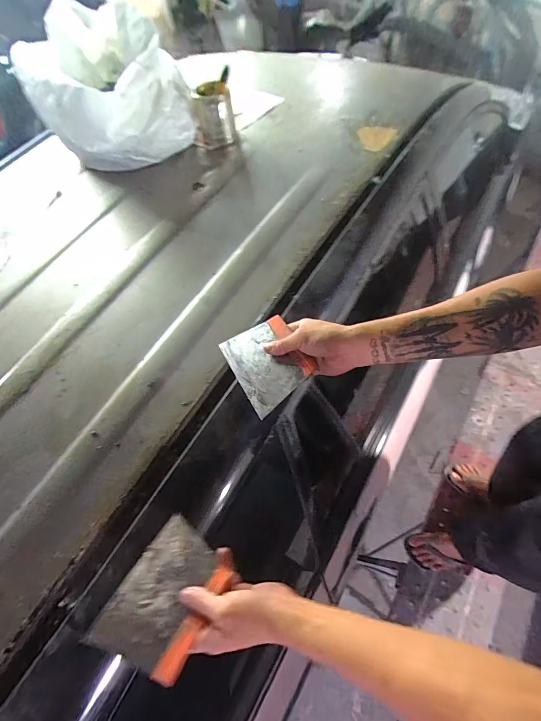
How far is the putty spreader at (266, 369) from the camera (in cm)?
49.0
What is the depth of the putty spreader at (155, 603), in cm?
40.4
